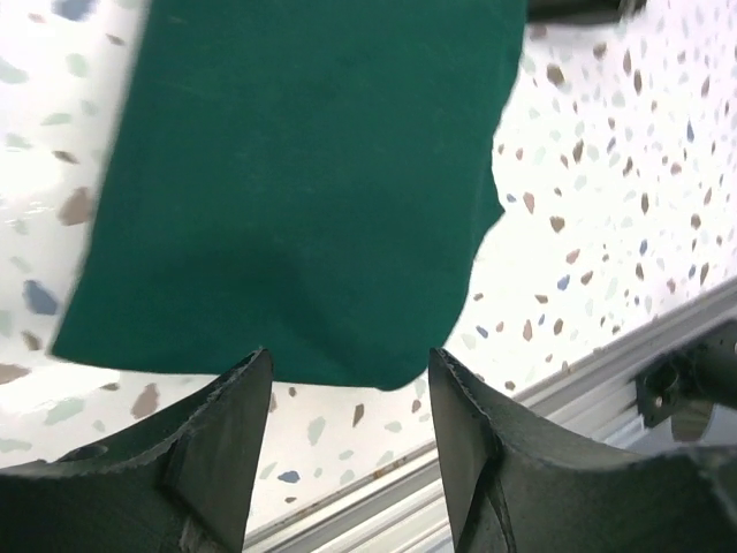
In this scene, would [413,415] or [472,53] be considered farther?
[413,415]

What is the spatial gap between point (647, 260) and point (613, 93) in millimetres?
179

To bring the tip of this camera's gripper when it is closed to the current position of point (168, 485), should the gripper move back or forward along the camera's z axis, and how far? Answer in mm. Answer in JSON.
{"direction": "back", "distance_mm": 78}

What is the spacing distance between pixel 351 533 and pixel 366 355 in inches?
7.42

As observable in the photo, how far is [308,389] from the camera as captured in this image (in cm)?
31.8

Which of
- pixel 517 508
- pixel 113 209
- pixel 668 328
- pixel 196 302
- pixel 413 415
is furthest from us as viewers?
pixel 668 328

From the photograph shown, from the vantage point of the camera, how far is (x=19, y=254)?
0.764 ft

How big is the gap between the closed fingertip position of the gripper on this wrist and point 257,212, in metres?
0.102

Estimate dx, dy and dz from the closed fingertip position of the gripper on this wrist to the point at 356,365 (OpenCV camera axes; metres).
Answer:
(-0.003, 0.023, 0.099)

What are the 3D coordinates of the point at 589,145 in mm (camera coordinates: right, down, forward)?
(198, -125, 414)

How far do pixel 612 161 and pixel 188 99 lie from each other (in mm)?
391

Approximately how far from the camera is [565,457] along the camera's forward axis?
0.210 ft

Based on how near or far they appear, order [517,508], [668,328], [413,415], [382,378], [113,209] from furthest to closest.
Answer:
[668,328], [413,415], [382,378], [113,209], [517,508]

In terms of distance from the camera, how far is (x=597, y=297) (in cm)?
44.6

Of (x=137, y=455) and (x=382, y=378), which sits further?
(x=382, y=378)

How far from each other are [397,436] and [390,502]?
0.057m

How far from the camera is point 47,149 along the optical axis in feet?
0.763

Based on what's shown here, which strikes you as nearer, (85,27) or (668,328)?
(85,27)

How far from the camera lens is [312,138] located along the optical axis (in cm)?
22.6

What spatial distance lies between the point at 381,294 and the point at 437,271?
3.9 centimetres

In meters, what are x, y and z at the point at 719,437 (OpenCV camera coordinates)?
(0.461, 0.210, 0.595)

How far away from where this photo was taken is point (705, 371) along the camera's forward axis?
0.500m

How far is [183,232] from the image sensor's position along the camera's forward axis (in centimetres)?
20.5

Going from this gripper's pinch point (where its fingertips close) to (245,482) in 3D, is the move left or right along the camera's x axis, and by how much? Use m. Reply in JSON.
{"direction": "left", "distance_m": 0.025}

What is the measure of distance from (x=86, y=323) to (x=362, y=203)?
0.465ft

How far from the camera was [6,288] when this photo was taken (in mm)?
232

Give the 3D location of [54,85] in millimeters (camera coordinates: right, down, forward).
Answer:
(-167, -101, 230)
